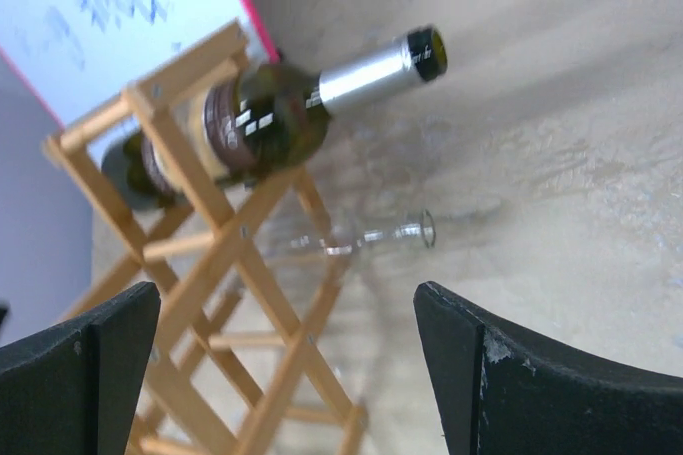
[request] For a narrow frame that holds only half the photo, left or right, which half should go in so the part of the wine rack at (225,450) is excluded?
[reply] right
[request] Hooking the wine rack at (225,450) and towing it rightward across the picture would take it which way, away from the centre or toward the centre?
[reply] toward the centre
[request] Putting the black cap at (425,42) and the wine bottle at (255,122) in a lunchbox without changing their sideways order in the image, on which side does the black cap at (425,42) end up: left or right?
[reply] right
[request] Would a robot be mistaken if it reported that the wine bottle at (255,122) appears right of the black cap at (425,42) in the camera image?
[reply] yes
